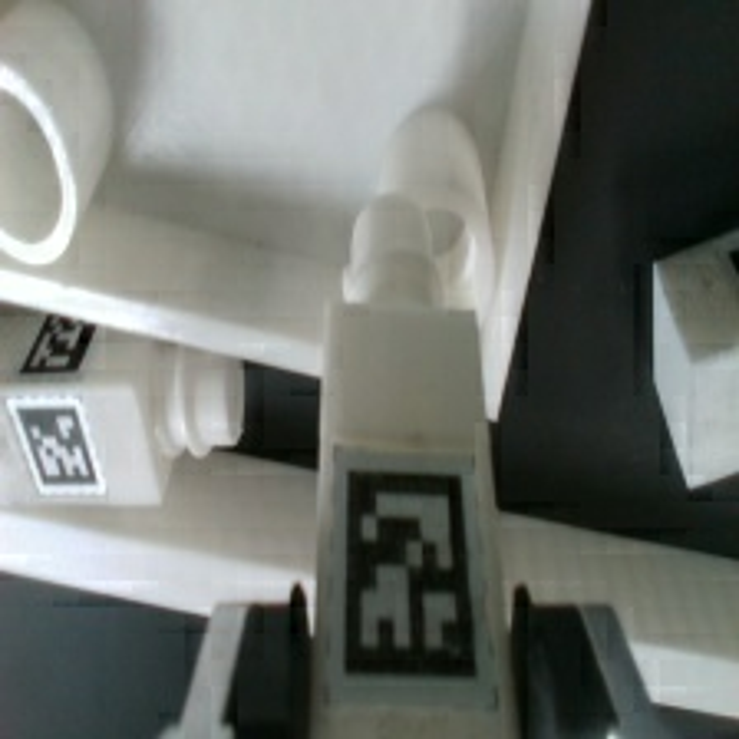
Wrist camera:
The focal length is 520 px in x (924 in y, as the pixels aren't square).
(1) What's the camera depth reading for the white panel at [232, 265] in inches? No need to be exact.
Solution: 7
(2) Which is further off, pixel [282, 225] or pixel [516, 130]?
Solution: pixel [282, 225]
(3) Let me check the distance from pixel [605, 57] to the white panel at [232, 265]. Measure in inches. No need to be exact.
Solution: 5
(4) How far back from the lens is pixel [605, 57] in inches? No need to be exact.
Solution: 6
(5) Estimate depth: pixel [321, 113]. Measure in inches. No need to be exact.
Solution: 6
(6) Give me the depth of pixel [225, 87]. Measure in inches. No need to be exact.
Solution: 6
